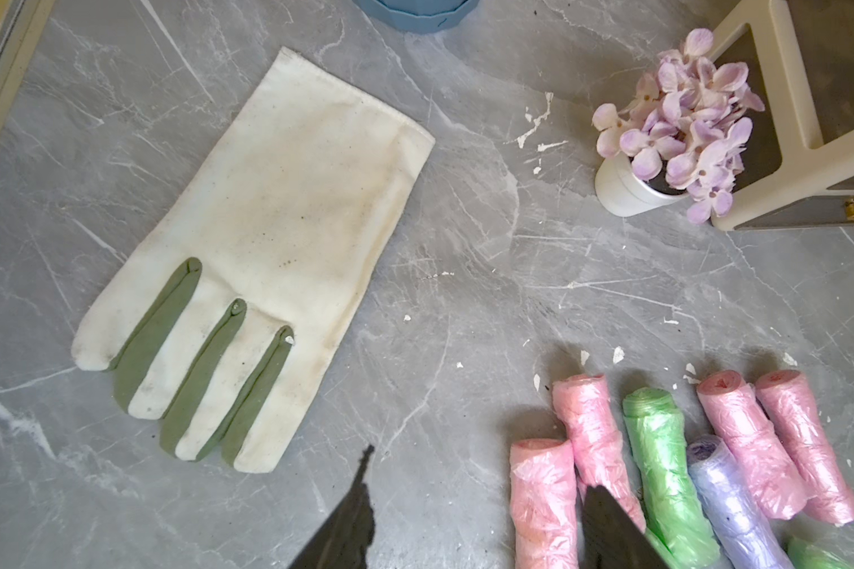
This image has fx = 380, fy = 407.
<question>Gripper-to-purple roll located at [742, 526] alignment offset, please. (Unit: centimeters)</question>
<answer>Right 18.9 centimeters; down 16.9 centimeters.</answer>
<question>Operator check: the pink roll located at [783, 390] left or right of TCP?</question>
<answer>Right.</answer>
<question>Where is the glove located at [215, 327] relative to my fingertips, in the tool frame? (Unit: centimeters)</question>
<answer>Left 16.2 centimeters; down 3.8 centimeters; forward 14.2 centimeters.</answer>
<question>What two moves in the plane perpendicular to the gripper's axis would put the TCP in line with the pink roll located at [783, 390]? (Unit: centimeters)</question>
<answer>Right 23.7 centimeters; down 10.5 centimeters.</answer>
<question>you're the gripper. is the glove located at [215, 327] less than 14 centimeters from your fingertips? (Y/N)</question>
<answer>N.</answer>
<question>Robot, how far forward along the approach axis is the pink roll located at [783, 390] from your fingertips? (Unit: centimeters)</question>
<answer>16.4 centimeters.</answer>
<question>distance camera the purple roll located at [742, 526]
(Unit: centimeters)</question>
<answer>26.6 centimeters.</answer>
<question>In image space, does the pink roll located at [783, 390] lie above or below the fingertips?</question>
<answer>Above.</answer>
